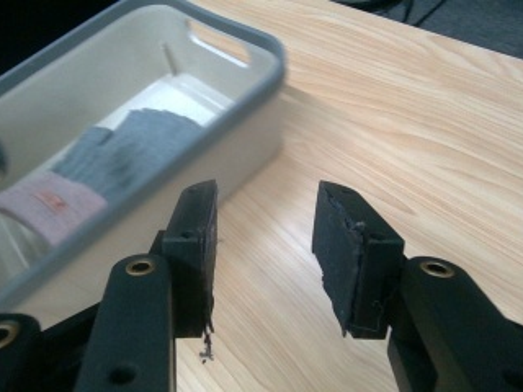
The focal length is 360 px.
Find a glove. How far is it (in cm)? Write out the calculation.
Location: (53, 200)
Edges: (22, 223), (173, 114)
Apparent size = √((173 - 22)² + (223 - 114)²) = 186 px
Actual size ≈ 15.1 cm
Distance from the camera = focal length × actual size / apparent size = 360 × 15.1 / 186 = 29.2 cm
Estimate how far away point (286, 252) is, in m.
0.255
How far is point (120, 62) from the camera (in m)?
0.351
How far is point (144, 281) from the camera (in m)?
0.066
